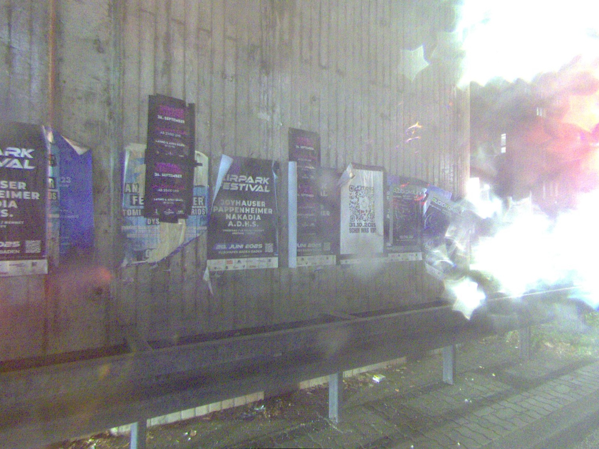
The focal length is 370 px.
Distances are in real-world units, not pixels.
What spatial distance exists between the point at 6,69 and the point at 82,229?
0.95m

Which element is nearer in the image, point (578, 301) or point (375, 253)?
point (375, 253)

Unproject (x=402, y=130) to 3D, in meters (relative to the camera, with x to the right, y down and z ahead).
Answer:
(1.06, -0.94, 3.88)

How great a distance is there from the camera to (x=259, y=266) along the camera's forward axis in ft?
9.60

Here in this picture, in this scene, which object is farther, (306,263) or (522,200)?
(522,200)

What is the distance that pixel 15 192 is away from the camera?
2.06 metres

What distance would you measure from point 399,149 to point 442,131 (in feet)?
2.48

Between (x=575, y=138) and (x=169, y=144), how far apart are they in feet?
211

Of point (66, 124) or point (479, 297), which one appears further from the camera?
point (479, 297)

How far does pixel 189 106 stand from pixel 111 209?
34.6 inches

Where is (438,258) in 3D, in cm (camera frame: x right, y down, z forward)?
(147, 35, 395)

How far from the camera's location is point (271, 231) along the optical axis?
294 cm

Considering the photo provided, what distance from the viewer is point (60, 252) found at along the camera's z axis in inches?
86.0

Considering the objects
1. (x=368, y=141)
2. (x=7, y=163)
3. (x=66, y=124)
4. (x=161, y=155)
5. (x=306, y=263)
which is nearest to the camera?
(x=7, y=163)

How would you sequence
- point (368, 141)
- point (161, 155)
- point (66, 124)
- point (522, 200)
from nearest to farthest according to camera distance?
1. point (66, 124)
2. point (161, 155)
3. point (368, 141)
4. point (522, 200)

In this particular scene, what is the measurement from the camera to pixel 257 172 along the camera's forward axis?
290cm

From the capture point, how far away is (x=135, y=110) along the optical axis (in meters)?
2.39

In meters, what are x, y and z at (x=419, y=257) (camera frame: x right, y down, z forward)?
(1.28, 0.34, 3.99)

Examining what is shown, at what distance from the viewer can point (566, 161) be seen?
5239 cm

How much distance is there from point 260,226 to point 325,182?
75cm

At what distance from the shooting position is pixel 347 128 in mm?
3443

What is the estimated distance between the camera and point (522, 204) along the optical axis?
37370 mm

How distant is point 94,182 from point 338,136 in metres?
2.05
